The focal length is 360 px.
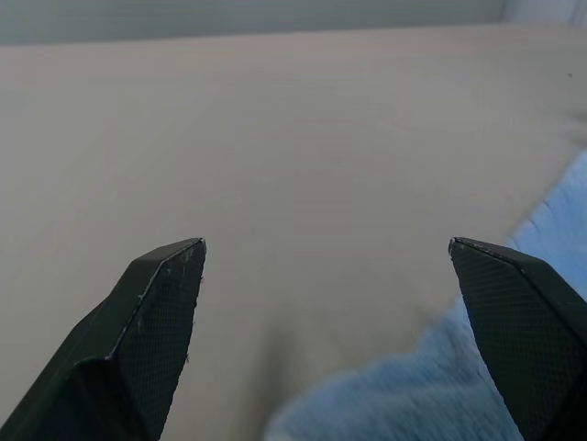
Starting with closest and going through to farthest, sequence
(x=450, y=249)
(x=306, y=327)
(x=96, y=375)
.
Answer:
(x=96, y=375)
(x=450, y=249)
(x=306, y=327)

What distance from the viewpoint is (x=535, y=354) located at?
0.221 feet

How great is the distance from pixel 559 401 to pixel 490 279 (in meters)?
0.028

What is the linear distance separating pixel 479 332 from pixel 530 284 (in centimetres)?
2.4

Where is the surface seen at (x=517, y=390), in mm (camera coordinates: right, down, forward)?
(46, 35, 73)

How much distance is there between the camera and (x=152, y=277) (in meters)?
0.070

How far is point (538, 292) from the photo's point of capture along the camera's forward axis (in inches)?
2.66

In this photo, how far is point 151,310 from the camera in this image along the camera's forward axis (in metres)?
0.067

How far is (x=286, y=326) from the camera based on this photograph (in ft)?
0.508

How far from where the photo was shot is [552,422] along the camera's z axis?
63mm

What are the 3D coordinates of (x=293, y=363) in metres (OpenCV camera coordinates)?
(0.000, 0.056, 0.143)

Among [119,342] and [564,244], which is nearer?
[119,342]

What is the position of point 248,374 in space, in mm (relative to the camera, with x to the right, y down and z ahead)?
(-17, 58, 138)

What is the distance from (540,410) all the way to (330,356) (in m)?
0.087

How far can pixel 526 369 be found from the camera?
0.230 ft

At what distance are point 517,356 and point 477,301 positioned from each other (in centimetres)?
1.9

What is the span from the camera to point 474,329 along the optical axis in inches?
3.57

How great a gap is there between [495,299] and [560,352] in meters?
0.020

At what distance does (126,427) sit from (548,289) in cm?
8.1

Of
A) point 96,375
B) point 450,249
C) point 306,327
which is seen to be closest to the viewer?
point 96,375

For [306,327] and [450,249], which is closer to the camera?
[450,249]

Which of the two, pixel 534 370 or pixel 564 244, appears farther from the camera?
pixel 564 244

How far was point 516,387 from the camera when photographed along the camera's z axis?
73 millimetres
